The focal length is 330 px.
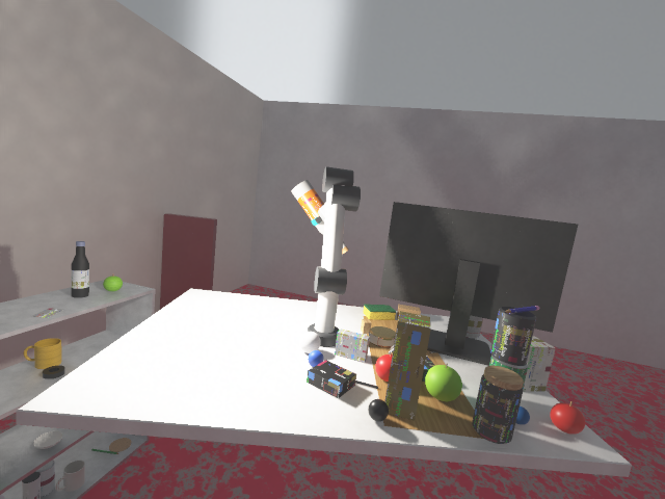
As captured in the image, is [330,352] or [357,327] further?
[357,327]

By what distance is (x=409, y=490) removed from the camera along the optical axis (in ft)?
5.308

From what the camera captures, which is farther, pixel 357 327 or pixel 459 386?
pixel 357 327

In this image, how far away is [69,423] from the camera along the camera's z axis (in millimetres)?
566

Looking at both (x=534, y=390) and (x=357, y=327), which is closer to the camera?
(x=534, y=390)

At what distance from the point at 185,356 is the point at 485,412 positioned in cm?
66.8

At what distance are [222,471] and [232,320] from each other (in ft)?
3.379

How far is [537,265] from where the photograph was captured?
3.114 feet

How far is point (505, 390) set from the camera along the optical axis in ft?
1.986

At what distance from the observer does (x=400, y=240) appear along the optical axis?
1.064 metres

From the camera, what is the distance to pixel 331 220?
95.0 centimetres

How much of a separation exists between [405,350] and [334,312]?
0.333 m

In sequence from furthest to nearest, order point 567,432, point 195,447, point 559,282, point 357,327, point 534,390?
1. point 195,447
2. point 357,327
3. point 559,282
4. point 534,390
5. point 567,432

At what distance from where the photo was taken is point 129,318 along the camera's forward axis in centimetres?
164.1

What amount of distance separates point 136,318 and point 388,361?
138.7 centimetres

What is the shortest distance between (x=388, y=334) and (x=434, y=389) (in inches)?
11.11

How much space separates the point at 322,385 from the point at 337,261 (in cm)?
34.0

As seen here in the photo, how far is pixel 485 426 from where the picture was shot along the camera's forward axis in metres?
0.624

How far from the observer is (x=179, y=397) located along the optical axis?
2.110ft

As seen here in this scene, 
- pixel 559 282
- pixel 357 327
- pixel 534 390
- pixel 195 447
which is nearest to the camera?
pixel 534 390

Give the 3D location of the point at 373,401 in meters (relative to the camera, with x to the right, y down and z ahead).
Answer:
(0.080, 0.296, 0.645)

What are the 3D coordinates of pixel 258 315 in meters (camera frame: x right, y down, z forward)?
(-0.249, 0.221, 1.109)

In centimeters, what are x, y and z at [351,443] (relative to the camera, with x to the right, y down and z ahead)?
(3.4, 34.5, 58.9)
